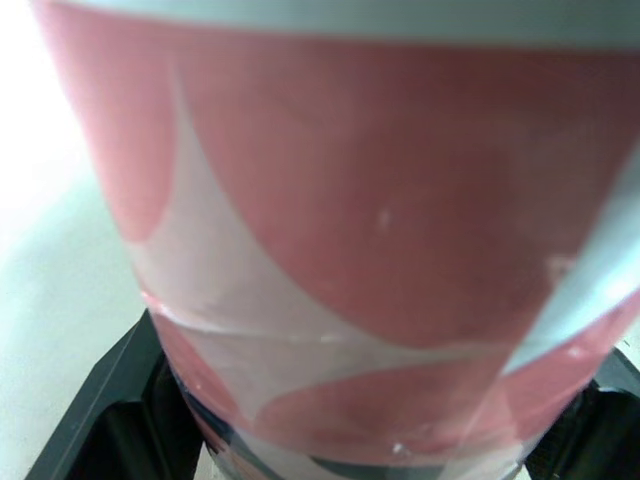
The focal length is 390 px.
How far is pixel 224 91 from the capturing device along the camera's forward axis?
6.0cm

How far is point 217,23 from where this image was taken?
61 millimetres

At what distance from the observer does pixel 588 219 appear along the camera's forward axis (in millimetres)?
60

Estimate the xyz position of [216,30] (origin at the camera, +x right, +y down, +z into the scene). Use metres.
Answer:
(-0.016, -0.033, 0.061)

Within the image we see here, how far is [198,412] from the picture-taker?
63 millimetres

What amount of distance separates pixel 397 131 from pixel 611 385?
49 mm

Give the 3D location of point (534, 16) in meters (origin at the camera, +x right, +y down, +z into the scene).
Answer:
(0.032, -0.033, 0.058)

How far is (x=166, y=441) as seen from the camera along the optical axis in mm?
62

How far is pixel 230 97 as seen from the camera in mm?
60

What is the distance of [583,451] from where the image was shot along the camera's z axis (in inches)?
2.37

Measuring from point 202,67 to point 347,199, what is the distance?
31mm

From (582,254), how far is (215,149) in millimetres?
60

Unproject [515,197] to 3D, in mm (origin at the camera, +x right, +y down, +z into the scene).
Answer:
(29, -6, 57)

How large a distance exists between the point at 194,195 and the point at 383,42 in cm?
3.7

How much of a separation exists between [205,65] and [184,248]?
29 mm

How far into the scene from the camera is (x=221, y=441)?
61 mm

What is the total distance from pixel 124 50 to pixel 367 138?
4.8 centimetres

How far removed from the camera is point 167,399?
0.06 meters
